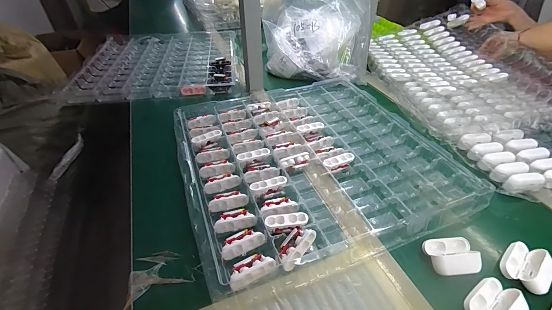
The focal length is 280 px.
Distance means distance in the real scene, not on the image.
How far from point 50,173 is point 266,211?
44.77 inches

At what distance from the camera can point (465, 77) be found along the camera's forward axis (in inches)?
29.39

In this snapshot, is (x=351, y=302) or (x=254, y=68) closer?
(x=351, y=302)

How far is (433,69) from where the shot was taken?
2.601 ft

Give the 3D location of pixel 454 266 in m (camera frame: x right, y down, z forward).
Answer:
(0.241, 0.151, 0.377)

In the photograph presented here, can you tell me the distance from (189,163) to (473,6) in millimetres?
1025

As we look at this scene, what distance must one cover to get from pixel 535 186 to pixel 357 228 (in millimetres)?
329

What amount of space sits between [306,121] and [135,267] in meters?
0.431

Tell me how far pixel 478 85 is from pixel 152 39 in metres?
1.083

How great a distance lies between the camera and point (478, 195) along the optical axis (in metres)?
0.446

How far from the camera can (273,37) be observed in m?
0.873

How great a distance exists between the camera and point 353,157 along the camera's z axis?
531 millimetres

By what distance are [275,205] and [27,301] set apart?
84.0cm

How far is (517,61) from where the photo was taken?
0.750m

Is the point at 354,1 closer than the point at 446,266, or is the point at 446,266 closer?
the point at 446,266

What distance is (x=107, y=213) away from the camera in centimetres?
123.1

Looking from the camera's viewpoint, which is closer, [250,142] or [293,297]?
[293,297]

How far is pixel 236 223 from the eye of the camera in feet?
1.406

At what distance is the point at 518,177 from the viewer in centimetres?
48.2

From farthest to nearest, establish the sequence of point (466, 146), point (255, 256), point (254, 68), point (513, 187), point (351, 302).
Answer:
point (254, 68), point (466, 146), point (513, 187), point (255, 256), point (351, 302)

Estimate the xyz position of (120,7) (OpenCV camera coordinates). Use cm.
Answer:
(-126.8, -119.8, 236.5)

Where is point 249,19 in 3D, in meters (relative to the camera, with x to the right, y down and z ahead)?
(-0.063, -0.320, 0.676)

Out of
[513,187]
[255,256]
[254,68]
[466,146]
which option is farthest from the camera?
[254,68]
